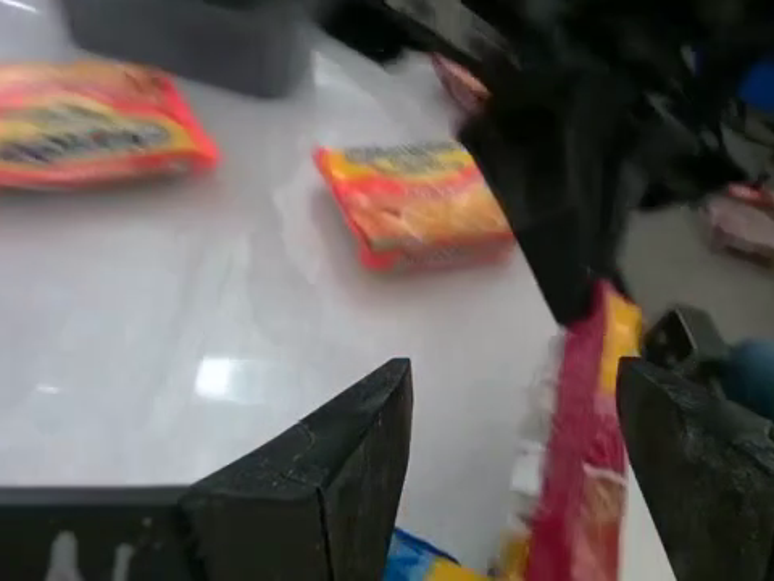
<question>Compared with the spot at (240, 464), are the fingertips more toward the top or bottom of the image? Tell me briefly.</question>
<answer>The fingertips are nearer the top of the image than the spot at (240, 464).</answer>
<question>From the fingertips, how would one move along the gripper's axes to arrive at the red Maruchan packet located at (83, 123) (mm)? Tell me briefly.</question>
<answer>Estimate: 233 mm left, 47 mm up and 218 mm forward.</answer>
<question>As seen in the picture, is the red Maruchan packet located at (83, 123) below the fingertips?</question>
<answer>No.</answer>
